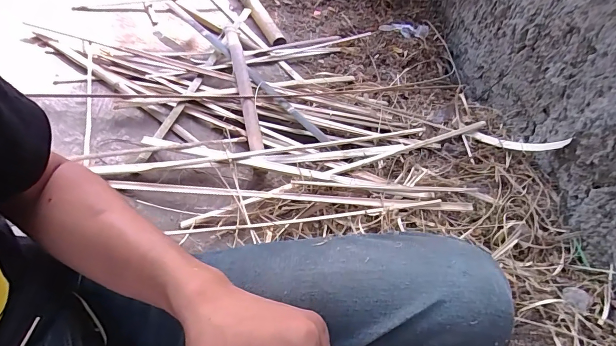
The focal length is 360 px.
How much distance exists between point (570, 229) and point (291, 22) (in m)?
1.332

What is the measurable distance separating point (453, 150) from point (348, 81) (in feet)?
1.541

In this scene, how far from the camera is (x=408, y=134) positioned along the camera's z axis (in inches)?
45.08

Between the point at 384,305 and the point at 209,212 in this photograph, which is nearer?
the point at 384,305

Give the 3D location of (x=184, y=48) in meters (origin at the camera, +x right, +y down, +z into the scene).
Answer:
(-0.465, -0.467, 1.355)

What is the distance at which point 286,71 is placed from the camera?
4.417 feet

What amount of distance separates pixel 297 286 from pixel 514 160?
94.1cm

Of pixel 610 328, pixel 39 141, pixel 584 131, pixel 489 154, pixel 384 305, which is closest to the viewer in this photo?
pixel 384 305

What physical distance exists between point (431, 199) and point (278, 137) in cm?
46.7

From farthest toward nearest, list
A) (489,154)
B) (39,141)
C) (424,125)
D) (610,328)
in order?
(424,125), (489,154), (610,328), (39,141)

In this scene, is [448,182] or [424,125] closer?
[448,182]

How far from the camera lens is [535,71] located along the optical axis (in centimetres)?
107.0

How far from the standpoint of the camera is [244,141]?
1.032 m

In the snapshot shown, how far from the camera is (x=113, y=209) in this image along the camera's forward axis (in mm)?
330

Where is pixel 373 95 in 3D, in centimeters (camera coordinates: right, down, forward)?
(22.6, -27.0, 125.3)

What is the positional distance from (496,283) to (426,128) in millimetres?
923

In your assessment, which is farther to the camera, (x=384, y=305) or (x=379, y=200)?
(x=379, y=200)

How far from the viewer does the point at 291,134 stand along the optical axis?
3.614 ft

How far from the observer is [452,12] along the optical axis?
1511mm

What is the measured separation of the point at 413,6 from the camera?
165.3 cm

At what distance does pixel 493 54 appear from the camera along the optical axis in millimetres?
1264

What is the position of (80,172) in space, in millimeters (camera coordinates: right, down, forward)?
(-231, 0, 365)

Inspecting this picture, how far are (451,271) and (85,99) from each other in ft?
3.614
